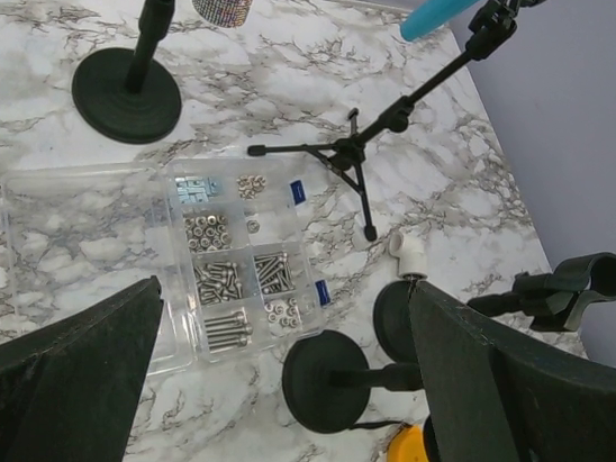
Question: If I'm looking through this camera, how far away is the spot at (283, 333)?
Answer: 47.9 centimetres

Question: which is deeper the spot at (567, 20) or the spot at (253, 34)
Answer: the spot at (567, 20)

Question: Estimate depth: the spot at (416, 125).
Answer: 71.9 centimetres

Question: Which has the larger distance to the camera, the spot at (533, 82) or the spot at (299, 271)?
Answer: the spot at (533, 82)

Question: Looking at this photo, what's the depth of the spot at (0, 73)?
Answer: 41.2 centimetres

